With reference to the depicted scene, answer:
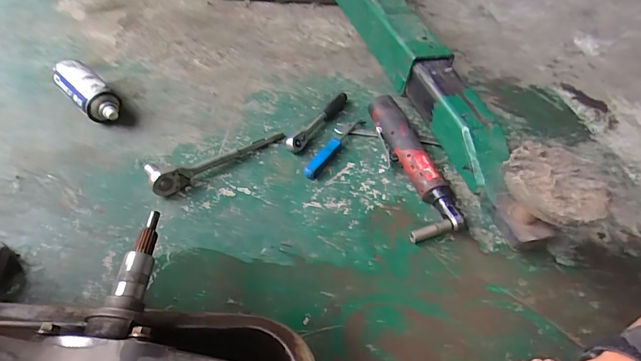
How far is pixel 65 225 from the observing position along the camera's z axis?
1.782ft

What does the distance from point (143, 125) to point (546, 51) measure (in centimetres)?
101.3

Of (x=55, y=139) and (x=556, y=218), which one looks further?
(x=55, y=139)

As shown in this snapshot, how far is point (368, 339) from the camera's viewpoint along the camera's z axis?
18.66 inches

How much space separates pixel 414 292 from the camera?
0.523 metres

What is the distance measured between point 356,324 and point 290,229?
6.42 inches

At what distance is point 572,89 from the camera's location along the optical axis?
0.914 meters

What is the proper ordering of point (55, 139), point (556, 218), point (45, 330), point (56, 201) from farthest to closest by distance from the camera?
point (55, 139), point (56, 201), point (556, 218), point (45, 330)

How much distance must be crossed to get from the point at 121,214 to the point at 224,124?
0.802 ft

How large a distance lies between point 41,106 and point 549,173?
0.849 m

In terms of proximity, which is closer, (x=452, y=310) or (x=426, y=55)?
(x=452, y=310)

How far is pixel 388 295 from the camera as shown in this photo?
516mm

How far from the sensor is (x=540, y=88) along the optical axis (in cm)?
89.4

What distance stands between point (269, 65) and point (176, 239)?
18.50 inches

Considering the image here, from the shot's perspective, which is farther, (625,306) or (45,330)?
(625,306)

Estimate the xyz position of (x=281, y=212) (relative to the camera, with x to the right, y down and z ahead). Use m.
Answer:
(-0.060, 0.050, 0.591)

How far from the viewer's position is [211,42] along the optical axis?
88.1cm

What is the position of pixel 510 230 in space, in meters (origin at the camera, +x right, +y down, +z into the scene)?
(0.266, 0.070, 0.536)

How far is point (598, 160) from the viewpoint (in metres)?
0.743

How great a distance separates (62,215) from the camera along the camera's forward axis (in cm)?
55.3

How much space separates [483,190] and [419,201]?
10.2cm

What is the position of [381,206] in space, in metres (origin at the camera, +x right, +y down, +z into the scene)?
(0.099, 0.042, 0.620)

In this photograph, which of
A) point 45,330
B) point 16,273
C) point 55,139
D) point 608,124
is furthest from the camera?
point 608,124
